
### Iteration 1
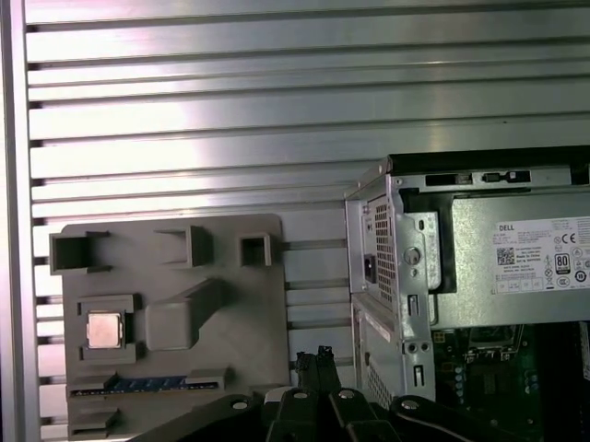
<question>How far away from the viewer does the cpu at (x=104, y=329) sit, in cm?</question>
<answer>Approx. 34.4 cm.</answer>
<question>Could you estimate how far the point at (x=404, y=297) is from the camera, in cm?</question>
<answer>Approx. 19.8 cm.</answer>
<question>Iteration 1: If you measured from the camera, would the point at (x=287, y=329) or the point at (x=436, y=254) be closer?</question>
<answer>The point at (x=436, y=254).</answer>
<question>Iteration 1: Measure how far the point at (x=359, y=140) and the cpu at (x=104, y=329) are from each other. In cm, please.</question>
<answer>Approx. 31.2 cm.</answer>

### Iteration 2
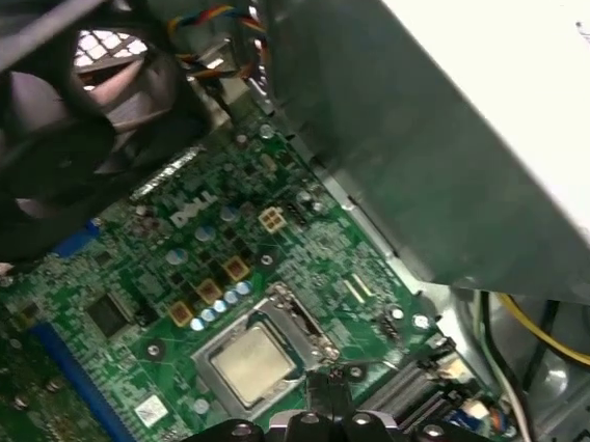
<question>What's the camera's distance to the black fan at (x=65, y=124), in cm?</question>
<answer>Approx. 11.6 cm.</answer>
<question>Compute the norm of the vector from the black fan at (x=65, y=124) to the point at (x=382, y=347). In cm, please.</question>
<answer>Approx. 17.7 cm.</answer>
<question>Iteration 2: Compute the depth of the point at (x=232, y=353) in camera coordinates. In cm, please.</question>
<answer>Approx. 21.0 cm.</answer>
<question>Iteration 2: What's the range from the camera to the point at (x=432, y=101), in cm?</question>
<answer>Approx. 9.6 cm.</answer>
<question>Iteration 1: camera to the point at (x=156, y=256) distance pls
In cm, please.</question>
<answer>Approx. 36.0 cm.</answer>
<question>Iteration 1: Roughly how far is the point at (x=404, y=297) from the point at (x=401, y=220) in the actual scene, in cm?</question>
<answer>Approx. 4.3 cm.</answer>
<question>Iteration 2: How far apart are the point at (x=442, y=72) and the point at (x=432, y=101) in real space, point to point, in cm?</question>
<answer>Approx. 1.1 cm.</answer>
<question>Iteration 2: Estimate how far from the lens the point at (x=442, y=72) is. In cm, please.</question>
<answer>Approx. 8.6 cm.</answer>
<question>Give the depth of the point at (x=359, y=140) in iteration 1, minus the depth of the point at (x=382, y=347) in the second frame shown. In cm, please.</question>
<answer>15.9 cm.</answer>
